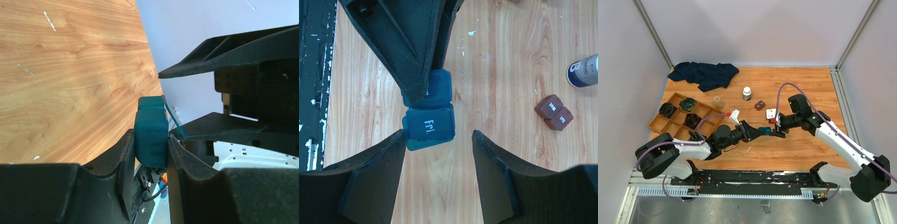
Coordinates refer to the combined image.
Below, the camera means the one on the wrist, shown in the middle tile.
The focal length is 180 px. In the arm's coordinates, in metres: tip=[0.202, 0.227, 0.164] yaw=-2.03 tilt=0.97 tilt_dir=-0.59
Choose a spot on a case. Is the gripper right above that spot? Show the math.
Case: at (428, 122)
Spot straight below the gripper: (439, 134)
Gap right in the image ≈ -0.008 m
Gap up in the image ≈ 0.010 m
Image right, in the arm's axes = (cos(yaw), sin(yaw)) = (cos(-2.03), sin(-2.03)) = (-0.443, -0.896)
Image up, in the arm's axes = (-sin(yaw), cos(yaw)) = (0.896, -0.443)
Move = gap right * image right + gap up * image up = -0.008 * (-0.443, -0.896) + 0.010 * (0.896, -0.443) = (0.013, 0.003) m
New position = tip + move = (0.202, 0.227) + (0.013, 0.003) = (0.215, 0.230) m
Length of the move = sqrt(0.013^2 + 0.003^2) = 0.013 m
Lined up (within 0.02 m)? 0.013 < 0.02, so yes
